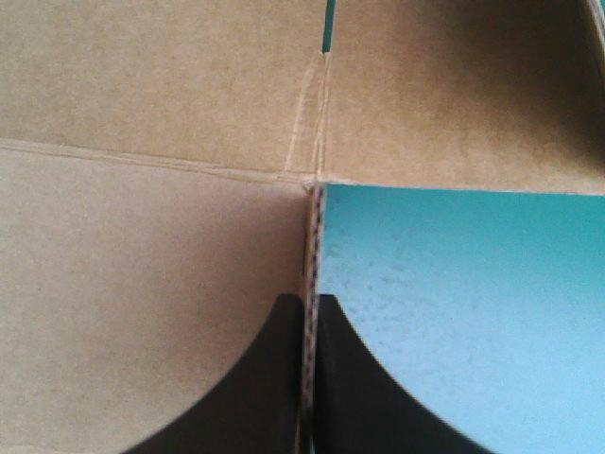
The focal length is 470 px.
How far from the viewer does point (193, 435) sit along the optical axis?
6.2 centimetres

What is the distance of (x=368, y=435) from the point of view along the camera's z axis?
2.48 inches

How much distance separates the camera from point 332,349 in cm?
9.0

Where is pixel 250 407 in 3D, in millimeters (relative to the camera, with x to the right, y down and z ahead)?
(-8, 30, 71)

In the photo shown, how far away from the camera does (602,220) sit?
303mm

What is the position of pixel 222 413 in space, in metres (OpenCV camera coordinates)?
(-0.011, 0.030, 0.069)

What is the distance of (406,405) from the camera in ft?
0.237

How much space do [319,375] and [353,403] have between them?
1.7 cm

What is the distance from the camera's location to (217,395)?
0.244ft

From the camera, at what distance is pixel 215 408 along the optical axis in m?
0.070

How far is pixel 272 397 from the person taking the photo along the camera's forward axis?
7.4 centimetres

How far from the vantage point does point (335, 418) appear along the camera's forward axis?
69 millimetres

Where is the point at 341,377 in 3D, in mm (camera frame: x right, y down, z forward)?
(7, 30, 81)
